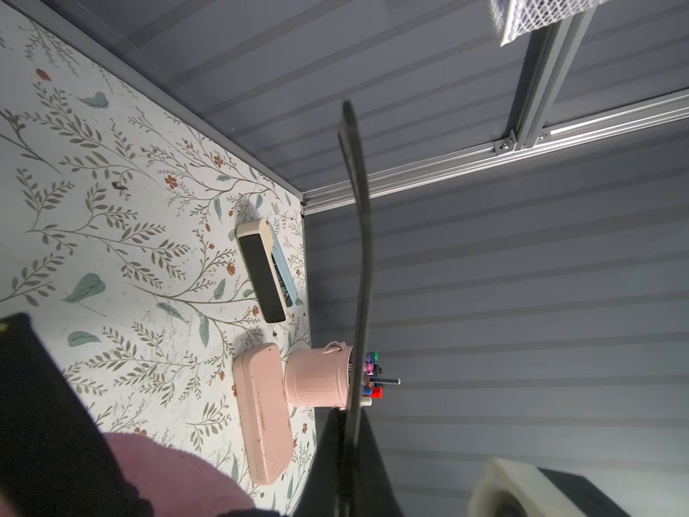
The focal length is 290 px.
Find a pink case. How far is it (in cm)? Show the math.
Pixel: (257, 367)
Opposite edges: (241, 418), (288, 411)
Size in pixels = sqrt((288 - 241)^2 + (418 - 411)^2) = 48 px
Actual size: about 6.9 cm
Depth = focal length * actual size / size in pixels = 290 * 6.9 / 48 = 41.7 cm
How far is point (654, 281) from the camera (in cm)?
45.7
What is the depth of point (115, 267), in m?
0.269
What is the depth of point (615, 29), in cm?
34.0
